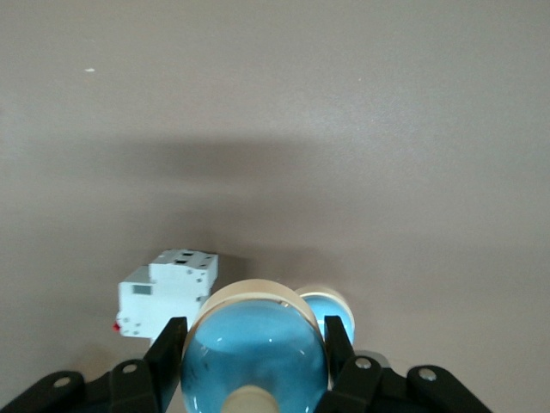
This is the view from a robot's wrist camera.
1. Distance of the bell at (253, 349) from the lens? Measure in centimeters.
11.9 centimeters
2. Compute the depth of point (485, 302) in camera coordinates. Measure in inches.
10.9 inches
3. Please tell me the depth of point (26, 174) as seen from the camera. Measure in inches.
10.5 inches
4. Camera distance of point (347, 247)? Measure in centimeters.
27.0 centimeters
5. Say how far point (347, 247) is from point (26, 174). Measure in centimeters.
26.7 centimeters
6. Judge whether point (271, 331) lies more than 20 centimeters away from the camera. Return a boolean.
false
